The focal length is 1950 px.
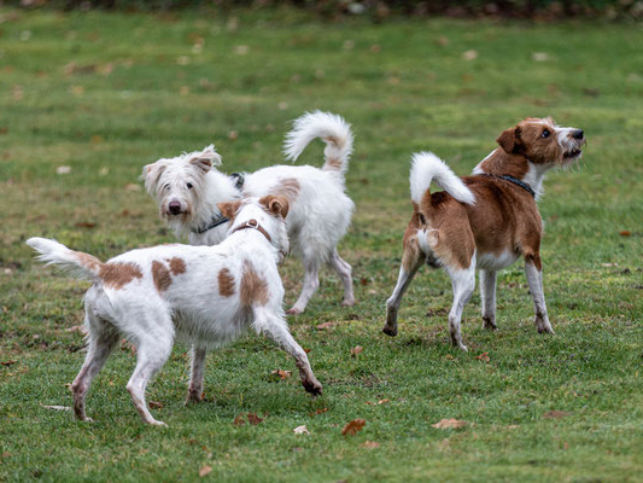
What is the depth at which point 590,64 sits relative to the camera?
3960cm

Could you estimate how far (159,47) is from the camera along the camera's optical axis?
4306 cm

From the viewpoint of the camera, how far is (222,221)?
17.4 meters

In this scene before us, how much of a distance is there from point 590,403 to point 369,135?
20.9 meters

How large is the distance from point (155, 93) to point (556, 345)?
24342mm

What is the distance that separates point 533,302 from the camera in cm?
1611

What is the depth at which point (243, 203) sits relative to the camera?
1374cm

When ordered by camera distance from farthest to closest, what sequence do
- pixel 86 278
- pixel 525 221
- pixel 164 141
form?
pixel 164 141, pixel 525 221, pixel 86 278

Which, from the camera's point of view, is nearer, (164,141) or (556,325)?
(556,325)

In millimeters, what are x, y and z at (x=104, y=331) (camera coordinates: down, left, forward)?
(559, 1350, 12092)

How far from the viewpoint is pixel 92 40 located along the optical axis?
44.3 meters

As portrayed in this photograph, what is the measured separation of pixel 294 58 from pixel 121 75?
147 inches

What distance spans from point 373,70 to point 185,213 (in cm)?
2280

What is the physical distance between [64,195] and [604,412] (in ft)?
56.7

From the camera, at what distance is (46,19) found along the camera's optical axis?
47088 millimetres

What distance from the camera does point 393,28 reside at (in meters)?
44.3

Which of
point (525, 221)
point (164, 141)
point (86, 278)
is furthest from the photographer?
point (164, 141)

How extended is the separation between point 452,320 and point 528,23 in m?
31.0

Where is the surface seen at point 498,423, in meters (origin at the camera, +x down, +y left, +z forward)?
(1.07, -1.05, 11.47)

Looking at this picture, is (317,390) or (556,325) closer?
(317,390)

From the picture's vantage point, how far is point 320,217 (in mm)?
18219

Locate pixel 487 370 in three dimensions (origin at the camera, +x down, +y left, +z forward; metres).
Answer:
(0.90, -1.16, 13.57)

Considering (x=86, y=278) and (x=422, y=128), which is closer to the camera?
(x=86, y=278)
